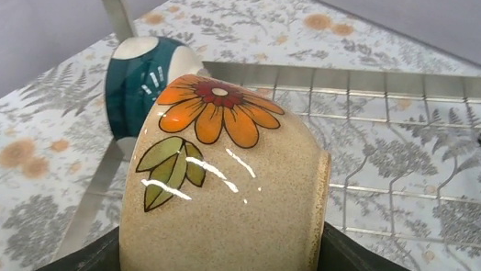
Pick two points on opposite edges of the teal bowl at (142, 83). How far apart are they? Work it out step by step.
True size ≈ 8.7 cm
Edge pixels: (107, 120), (178, 41)
Size in pixels = sqrt((178 - 107)^2 + (120 - 41)^2) = 106 px
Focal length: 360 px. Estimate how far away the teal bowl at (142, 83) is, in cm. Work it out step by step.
Depth = focal length * true size / size in pixels = 360 * 8.7 / 106 = 29.5 cm
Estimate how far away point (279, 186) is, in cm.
11.9
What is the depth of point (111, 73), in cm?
27.9
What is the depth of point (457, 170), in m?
0.36
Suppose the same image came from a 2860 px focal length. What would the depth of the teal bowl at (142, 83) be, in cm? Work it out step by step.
Depth = focal length * true size / size in pixels = 2860 * 8.7 / 106 = 234.7 cm
